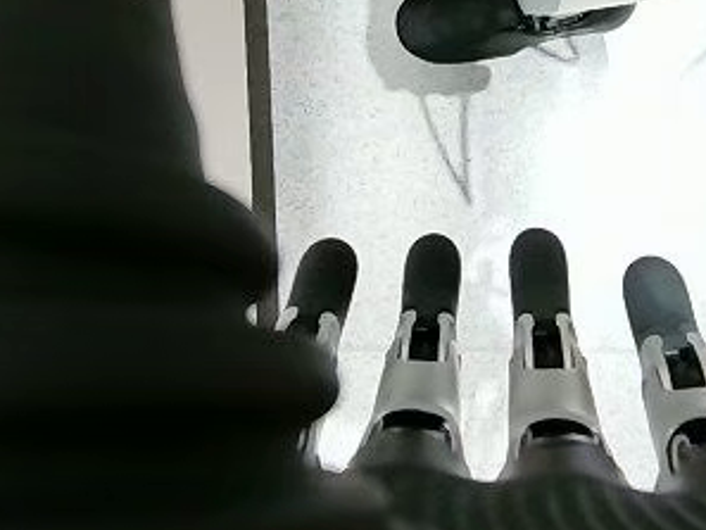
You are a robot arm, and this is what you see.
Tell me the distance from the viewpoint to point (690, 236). Approximately 54.0 cm.
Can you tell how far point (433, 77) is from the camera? It's 55.9 cm away.
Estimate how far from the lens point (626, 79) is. Roughly 52.7 cm from the viewpoint.
